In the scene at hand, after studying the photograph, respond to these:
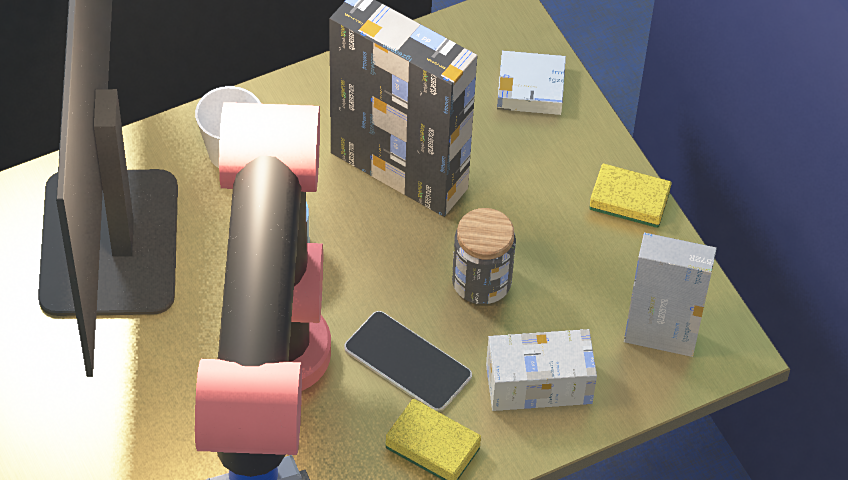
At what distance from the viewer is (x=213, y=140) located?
3068mm

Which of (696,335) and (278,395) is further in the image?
(696,335)

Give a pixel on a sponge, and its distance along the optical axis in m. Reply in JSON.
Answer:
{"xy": [630, 195], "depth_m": 3.096}

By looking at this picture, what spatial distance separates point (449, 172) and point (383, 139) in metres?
0.096

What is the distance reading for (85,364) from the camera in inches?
108.78

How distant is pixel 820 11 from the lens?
3.080 meters

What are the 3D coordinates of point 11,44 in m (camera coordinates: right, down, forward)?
(-0.580, -0.275, 3.392)

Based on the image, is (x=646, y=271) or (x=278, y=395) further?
(x=646, y=271)

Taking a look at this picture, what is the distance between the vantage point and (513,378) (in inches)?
113.64

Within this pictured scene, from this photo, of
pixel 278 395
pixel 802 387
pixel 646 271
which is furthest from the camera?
pixel 802 387

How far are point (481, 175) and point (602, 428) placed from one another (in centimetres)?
40.3

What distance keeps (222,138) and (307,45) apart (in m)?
1.176

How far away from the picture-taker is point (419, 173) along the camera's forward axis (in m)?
3.060

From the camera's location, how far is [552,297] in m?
3.035

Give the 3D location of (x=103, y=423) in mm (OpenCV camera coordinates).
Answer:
(-387, 222, 2914)

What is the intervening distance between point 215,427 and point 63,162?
33.2 centimetres

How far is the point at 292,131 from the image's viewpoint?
2.555m

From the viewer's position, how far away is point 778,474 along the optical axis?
377.4 centimetres
